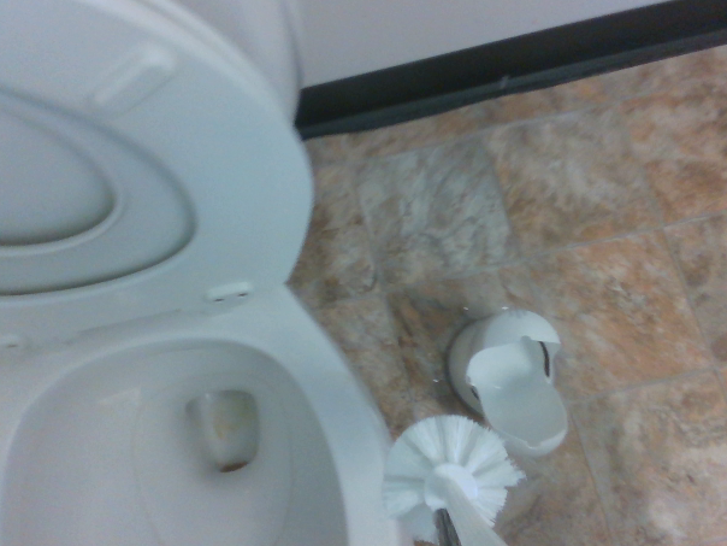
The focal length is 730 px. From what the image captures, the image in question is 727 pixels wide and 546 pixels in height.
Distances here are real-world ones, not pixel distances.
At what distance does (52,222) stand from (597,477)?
0.725m

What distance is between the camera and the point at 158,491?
743 mm

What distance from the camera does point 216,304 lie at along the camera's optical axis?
1.863ft

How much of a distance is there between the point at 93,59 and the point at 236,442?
1.945 ft

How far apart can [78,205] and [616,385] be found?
0.725 meters

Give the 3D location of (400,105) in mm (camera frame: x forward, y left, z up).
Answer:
(1042, -52, 239)

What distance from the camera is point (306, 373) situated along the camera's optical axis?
1.937ft

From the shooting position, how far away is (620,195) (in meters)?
1.005

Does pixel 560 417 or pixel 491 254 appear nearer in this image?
pixel 560 417

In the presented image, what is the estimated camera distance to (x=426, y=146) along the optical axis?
3.397ft

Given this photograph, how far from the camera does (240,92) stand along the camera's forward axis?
365mm

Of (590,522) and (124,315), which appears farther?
(590,522)

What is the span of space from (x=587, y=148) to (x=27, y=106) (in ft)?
2.712

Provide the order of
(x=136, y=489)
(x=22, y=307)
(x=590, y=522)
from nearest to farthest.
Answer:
1. (x=22, y=307)
2. (x=136, y=489)
3. (x=590, y=522)

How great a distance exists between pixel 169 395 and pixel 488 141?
0.562 m

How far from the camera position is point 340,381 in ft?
1.928

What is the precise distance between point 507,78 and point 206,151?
0.738m

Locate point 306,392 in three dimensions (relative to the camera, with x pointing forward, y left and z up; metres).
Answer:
(0.586, 0.046, -0.096)

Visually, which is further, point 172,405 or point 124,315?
point 172,405

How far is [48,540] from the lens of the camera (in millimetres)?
626

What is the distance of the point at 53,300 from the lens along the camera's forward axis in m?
0.513

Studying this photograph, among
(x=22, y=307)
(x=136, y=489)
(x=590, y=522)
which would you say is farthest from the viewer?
(x=590, y=522)

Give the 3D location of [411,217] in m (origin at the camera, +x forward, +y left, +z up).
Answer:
(1.011, -0.066, 0.077)
